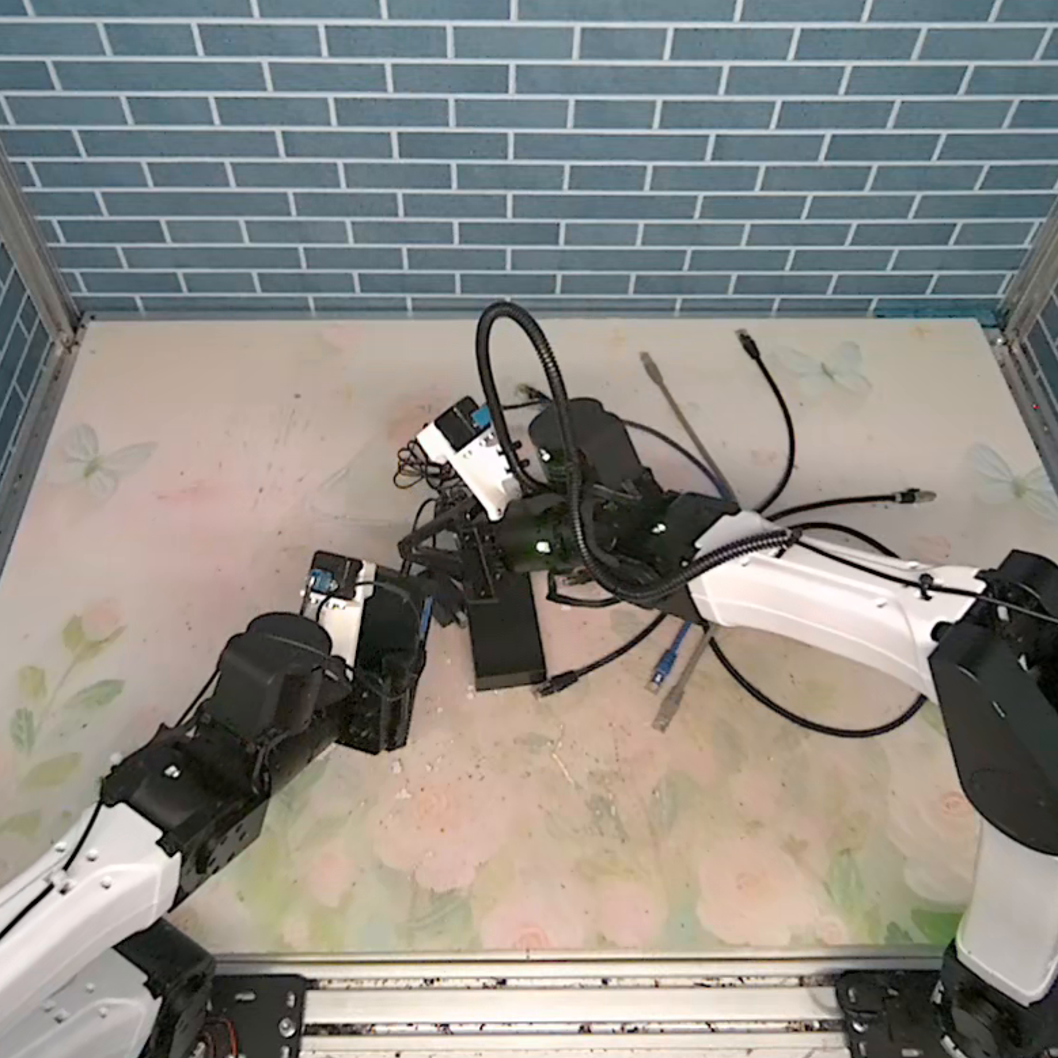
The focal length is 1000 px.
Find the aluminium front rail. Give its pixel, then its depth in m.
(295, 1034), 0.745 m
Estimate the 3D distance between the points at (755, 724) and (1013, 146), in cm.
68.3
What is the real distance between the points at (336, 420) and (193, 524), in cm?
19.3
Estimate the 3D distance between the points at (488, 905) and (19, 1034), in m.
0.37
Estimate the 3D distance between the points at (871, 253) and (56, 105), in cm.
93.6
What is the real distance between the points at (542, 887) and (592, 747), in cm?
12.6
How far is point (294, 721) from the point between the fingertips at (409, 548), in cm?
21.2
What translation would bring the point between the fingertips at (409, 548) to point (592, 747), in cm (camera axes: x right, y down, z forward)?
15.9, 18.8, 6.1
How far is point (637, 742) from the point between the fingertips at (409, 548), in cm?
28.0
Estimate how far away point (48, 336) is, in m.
1.27
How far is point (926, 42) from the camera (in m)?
1.00
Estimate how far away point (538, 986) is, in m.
0.79
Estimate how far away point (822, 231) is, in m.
1.18
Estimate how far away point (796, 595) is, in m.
0.59
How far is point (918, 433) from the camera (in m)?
1.14
